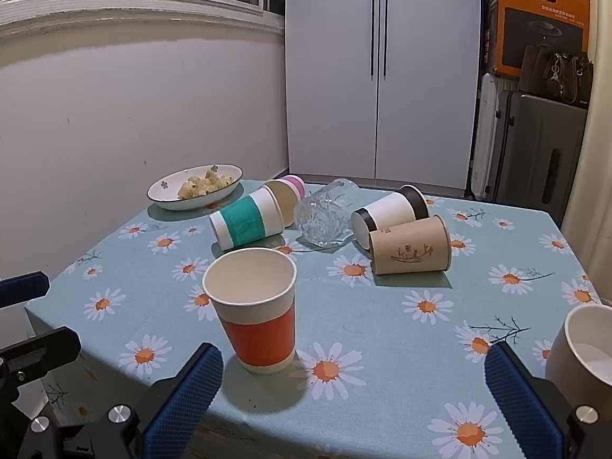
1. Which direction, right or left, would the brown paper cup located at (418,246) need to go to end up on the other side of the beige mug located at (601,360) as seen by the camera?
right
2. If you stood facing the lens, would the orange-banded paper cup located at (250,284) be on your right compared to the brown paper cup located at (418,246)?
yes
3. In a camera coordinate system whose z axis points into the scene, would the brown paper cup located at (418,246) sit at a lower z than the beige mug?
no
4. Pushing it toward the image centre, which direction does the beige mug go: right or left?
left
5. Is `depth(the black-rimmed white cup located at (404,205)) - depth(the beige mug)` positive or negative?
positive
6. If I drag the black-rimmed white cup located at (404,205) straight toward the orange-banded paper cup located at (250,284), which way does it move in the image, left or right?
left
